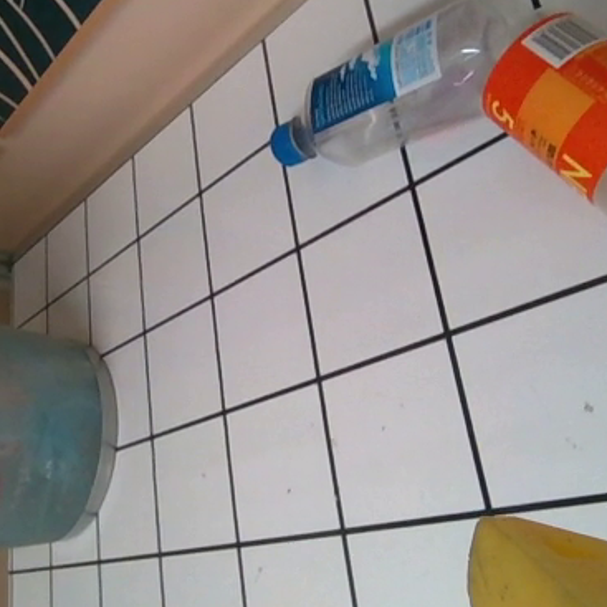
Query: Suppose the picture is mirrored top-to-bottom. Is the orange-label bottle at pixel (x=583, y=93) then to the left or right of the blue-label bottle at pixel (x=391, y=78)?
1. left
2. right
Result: 2. right
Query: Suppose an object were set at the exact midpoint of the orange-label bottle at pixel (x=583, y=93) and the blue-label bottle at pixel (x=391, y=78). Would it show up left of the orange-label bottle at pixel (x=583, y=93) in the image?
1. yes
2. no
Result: 1. yes
